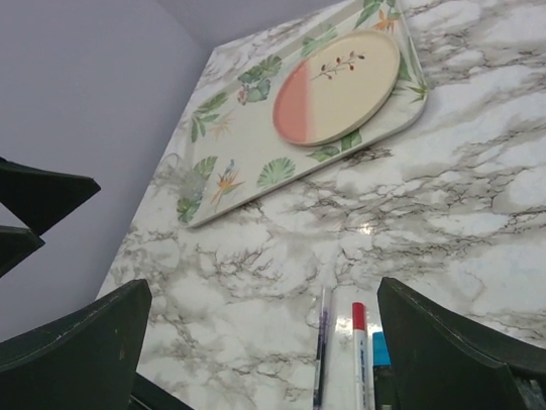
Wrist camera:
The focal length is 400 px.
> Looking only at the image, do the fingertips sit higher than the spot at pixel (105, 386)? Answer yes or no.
Yes
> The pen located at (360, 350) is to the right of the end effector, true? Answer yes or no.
Yes
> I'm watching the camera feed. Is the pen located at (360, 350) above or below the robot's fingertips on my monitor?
Below
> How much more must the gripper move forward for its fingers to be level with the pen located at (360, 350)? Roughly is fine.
0.09 m
